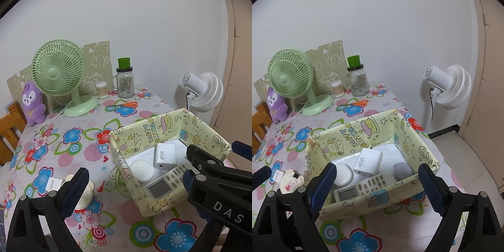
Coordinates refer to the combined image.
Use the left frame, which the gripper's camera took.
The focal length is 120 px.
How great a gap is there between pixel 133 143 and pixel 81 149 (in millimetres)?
168

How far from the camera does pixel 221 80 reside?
0.84m

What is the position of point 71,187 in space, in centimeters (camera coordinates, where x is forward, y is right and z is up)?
(7.9, -4.5, -4.8)

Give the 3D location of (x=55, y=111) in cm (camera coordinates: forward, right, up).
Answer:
(54.0, -36.5, 8.0)

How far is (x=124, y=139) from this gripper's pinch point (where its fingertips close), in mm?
112

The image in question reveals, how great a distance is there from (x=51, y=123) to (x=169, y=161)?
493mm

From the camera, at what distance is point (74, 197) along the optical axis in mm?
78

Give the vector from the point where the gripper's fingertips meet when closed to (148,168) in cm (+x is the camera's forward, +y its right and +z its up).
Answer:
(10.4, 3.6, -4.3)

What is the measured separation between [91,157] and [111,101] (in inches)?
12.29

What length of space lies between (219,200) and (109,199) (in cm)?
21.9

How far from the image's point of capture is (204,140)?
8.66 inches

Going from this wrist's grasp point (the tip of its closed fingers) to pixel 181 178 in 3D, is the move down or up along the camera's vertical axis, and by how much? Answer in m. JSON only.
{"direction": "down", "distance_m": 0.057}

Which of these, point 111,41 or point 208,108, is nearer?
point 111,41

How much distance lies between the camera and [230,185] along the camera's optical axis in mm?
43

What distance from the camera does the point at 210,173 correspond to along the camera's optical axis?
6.5cm

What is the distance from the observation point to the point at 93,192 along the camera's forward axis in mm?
223

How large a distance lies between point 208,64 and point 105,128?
3.198 ft

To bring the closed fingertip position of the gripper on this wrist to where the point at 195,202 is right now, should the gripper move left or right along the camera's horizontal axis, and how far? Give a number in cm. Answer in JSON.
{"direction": "right", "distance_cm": 3.3}

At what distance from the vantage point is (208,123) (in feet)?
3.93

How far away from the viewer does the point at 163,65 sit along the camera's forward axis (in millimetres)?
652

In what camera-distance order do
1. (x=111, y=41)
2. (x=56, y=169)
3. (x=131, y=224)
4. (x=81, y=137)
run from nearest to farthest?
(x=131, y=224), (x=56, y=169), (x=81, y=137), (x=111, y=41)

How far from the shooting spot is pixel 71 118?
0.47 m

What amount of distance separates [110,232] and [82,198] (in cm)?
9.0

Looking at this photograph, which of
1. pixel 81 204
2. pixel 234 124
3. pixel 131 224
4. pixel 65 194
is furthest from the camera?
pixel 234 124

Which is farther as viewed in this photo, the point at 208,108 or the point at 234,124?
the point at 234,124

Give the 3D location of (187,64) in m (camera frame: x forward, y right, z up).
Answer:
(0.682, 0.422, 0.450)

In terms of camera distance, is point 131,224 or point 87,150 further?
point 87,150
